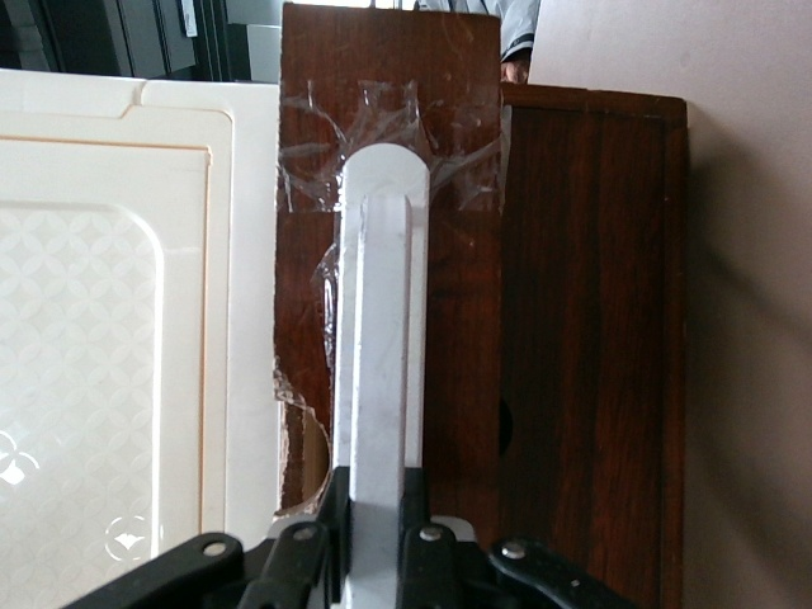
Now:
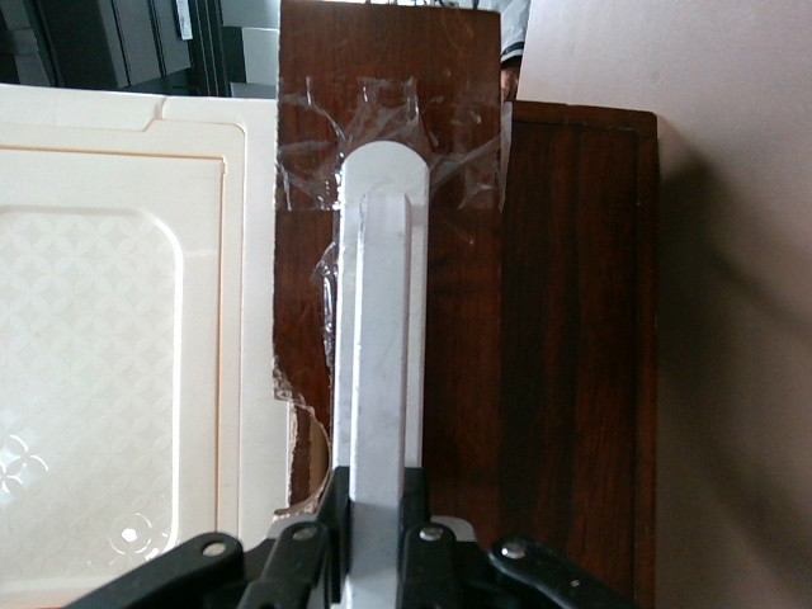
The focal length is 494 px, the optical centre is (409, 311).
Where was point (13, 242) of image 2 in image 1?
out of view
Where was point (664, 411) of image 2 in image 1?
[693, 428]
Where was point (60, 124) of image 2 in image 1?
[27, 110]
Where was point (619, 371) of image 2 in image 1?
[644, 383]
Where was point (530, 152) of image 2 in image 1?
[547, 142]
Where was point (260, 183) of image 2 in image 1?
[249, 175]
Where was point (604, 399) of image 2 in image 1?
[627, 414]
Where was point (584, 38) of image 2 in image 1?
[602, 22]
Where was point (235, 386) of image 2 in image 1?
[221, 399]
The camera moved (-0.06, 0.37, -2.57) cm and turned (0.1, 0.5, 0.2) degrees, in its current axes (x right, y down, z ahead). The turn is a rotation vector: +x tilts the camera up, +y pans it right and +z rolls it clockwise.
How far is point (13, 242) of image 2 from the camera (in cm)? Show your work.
In image 1: out of view, so can't triangulate
Estimated depth ≈ 26.2 cm
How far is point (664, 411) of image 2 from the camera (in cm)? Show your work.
In image 1: (693, 428)
Lens distortion: small
Without the rotation = (693, 428) rotated by (-0.1, -0.5, -0.2) degrees = (688, 427)
Shift in x = 688 - 664 = 24 px
Pixels from centre = 688 - 409 = 279 px
Depth = (focal length · move right - pixels from centre · move ahead) / shift = (494 · (-0.06) - 279 · (-2.57)) / 24 = (-29.64 - (-717.03)) / 24 = 687.39 / 24 = 28.6 cm
